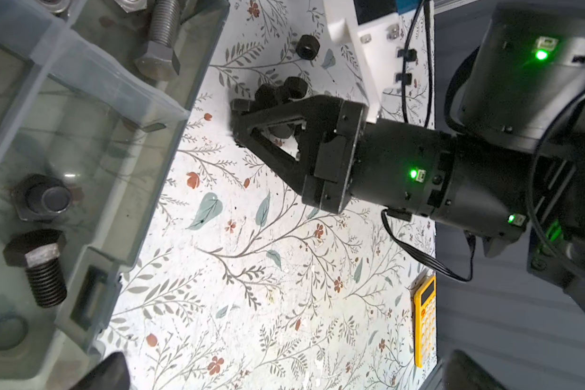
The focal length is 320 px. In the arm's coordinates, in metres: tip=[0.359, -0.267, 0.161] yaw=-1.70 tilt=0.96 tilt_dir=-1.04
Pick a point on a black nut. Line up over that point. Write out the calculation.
Black nut: pixel (306, 47)
Where the gripper would land: (100, 291)
Offset right in the image ≈ 0.171 m
Offset up in the image ≈ 0.194 m
Image right, in the arm's axes = (cos(yaw), sin(yaw)) = (cos(-1.70), sin(-1.70)) = (-0.129, -0.992)
Image up, in the arm's axes = (-sin(yaw), cos(yaw)) = (0.992, -0.129)
Move = offset right * image right + offset up * image up = 0.171 * (-0.129, -0.992) + 0.194 * (0.992, -0.129) = (0.170, -0.195) m
New position = tip + move = (0.359, -0.267) + (0.170, -0.195) = (0.529, -0.462) m
Distance to move = sqrt(0.170^2 + (-0.195)^2) = 0.259 m
Already lined up (within 0.02 m)? 0.259 >= 0.02, so no
